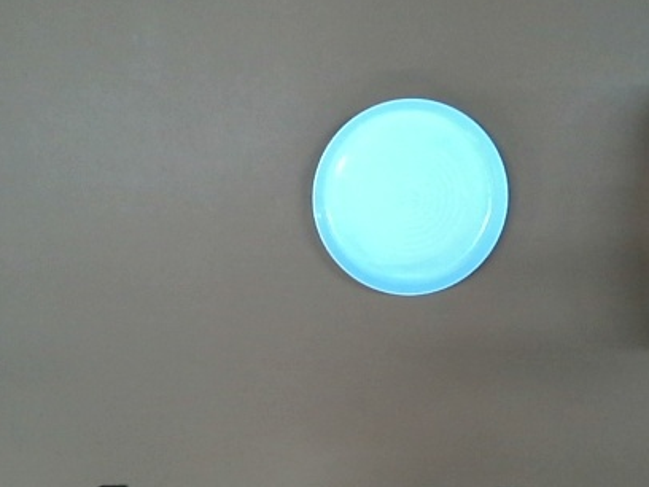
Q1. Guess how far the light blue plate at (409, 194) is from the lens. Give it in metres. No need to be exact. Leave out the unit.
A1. 0.60

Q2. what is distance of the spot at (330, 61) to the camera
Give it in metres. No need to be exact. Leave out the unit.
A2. 0.60

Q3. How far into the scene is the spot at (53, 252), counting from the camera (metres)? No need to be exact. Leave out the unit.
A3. 0.64

